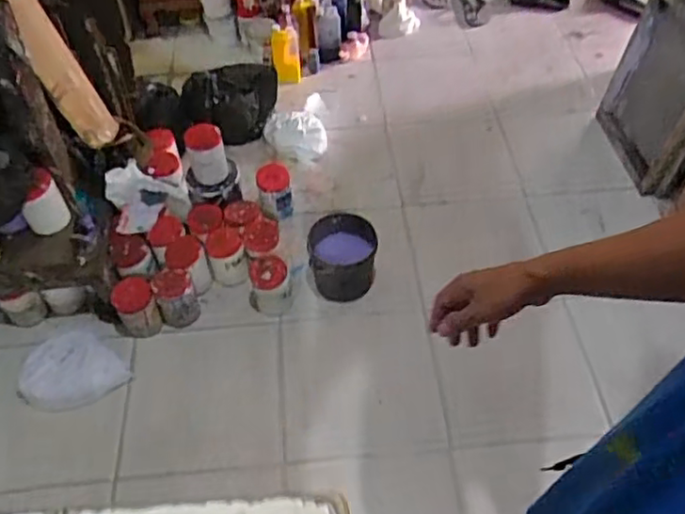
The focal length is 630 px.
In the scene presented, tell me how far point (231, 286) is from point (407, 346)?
55.2 centimetres

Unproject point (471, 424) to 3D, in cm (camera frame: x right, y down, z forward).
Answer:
(32.5, 41.9, 158.7)

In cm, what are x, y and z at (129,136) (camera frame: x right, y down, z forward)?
(-66.0, -37.1, 195.6)

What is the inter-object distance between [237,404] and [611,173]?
1488 millimetres

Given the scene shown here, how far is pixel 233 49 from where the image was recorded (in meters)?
2.794

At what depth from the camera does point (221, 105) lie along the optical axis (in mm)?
2183

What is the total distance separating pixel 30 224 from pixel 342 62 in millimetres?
1541

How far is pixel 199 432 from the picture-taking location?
161.8 centimetres

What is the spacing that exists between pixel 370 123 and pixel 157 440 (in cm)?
149.5

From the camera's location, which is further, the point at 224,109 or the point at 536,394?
the point at 224,109

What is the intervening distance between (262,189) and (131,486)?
0.926 metres

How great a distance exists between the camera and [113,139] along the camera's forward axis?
1.900 meters

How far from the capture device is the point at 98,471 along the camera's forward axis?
60.85 inches

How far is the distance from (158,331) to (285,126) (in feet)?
2.991

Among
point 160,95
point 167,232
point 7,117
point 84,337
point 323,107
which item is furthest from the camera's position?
point 323,107

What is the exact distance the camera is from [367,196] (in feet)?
7.125

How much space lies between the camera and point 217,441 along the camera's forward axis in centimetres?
160.9

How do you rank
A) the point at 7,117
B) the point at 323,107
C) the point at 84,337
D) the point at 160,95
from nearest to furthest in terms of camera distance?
1. the point at 7,117
2. the point at 84,337
3. the point at 160,95
4. the point at 323,107

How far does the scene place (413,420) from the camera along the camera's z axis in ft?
5.301

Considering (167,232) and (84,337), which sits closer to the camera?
(84,337)

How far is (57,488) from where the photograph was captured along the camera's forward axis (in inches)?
60.25

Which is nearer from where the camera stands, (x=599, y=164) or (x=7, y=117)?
(x=7, y=117)

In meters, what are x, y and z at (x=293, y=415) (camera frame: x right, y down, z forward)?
(-0.127, 0.408, 1.628)
